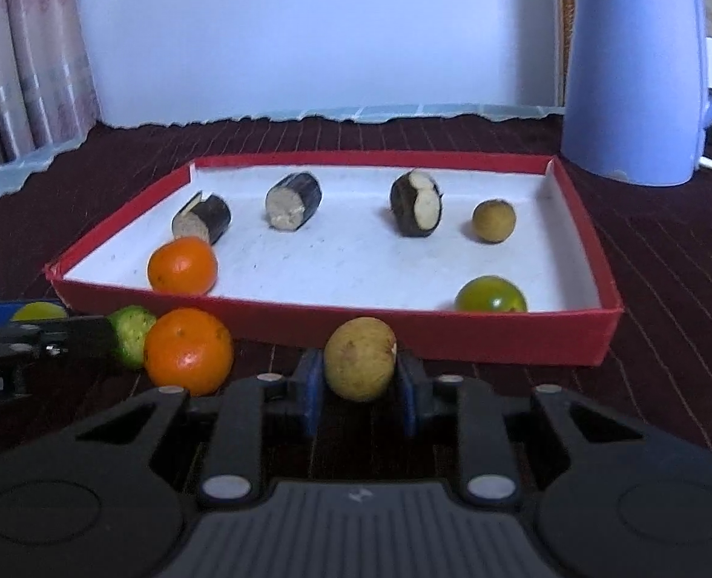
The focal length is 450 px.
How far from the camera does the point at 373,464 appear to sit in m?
0.16

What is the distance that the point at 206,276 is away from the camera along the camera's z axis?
0.25 meters

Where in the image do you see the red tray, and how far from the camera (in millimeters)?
(435, 336), 187 millimeters

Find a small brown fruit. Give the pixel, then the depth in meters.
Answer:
(493, 221), 0.267 meters

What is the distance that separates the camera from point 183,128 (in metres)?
0.64

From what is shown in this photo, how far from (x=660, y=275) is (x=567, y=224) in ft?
0.23

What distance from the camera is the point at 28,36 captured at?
820 mm

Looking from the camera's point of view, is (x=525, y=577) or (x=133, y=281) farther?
(x=133, y=281)

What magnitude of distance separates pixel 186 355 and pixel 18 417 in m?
0.11

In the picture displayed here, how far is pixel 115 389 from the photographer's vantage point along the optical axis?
202 millimetres

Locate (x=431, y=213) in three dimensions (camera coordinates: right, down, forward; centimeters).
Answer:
(4.7, -4.7, 27.4)

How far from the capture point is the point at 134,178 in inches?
18.61

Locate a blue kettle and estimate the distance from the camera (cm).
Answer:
(638, 63), 29.9 cm

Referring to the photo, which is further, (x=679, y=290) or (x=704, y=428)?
(x=679, y=290)

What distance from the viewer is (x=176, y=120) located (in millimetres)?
1034

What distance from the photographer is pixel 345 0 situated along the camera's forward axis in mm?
760

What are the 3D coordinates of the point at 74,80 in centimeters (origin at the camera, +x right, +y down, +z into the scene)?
(-82.6, -58.7, 102.1)

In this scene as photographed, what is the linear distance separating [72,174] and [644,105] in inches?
27.21

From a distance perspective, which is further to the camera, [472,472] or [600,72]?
[600,72]

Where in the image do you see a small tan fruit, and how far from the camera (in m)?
[359, 359], 0.129 m

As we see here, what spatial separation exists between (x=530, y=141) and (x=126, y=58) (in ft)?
3.48
